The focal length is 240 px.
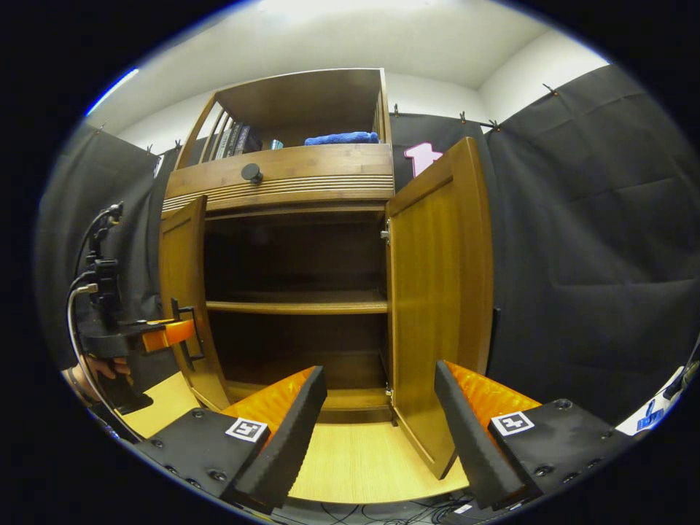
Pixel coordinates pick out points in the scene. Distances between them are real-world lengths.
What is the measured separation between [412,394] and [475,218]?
1.121 ft

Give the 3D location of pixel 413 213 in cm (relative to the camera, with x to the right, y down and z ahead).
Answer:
(8.8, -7.8, 30.9)

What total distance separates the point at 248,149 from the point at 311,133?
301 millimetres

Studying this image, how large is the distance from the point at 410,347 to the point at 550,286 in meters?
0.80

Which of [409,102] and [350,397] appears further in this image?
[409,102]

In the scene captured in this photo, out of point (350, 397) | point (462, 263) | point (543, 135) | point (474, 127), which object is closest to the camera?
point (462, 263)

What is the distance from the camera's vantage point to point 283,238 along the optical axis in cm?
85.4

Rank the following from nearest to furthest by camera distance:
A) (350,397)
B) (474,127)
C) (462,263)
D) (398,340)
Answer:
(462,263) → (398,340) → (350,397) → (474,127)

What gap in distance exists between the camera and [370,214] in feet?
1.67

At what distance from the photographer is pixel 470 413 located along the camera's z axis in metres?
0.07

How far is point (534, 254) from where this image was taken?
2.567 feet

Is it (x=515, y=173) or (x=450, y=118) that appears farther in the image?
(x=450, y=118)

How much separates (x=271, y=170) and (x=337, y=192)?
0.16 metres

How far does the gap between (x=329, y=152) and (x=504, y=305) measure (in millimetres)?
1050

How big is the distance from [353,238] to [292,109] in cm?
63.3

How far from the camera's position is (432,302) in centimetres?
25.5

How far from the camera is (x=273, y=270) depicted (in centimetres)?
84.7

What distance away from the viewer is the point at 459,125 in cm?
99.9

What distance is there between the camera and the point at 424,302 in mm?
284

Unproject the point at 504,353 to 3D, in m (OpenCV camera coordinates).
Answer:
(0.741, 0.503, 0.871)

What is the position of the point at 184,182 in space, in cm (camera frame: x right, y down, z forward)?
(-42.5, -22.9, 45.0)

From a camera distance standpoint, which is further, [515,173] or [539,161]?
[515,173]

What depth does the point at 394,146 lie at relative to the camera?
3.218 feet
